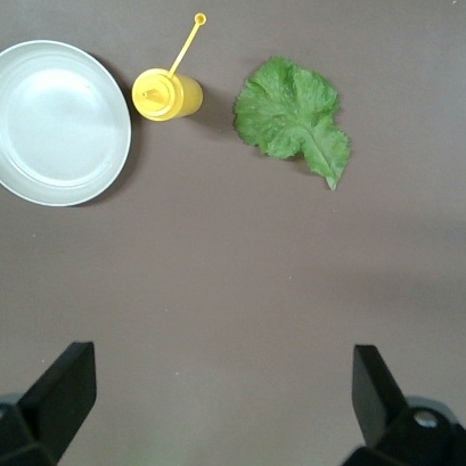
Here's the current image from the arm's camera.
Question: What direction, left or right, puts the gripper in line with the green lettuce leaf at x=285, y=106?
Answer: right

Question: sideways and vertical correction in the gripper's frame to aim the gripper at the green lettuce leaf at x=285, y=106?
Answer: right by 4.8 cm, then up by 12.1 cm

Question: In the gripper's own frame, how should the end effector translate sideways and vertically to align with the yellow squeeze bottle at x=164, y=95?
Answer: left by 6.9 cm, then up by 12.0 cm

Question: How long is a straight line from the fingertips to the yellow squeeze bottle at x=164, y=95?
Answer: approximately 27.9 cm

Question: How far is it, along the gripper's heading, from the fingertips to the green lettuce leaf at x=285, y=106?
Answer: approximately 37.3 cm

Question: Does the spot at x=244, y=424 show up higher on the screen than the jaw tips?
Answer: no

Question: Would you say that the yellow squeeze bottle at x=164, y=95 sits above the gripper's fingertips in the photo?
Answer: yes

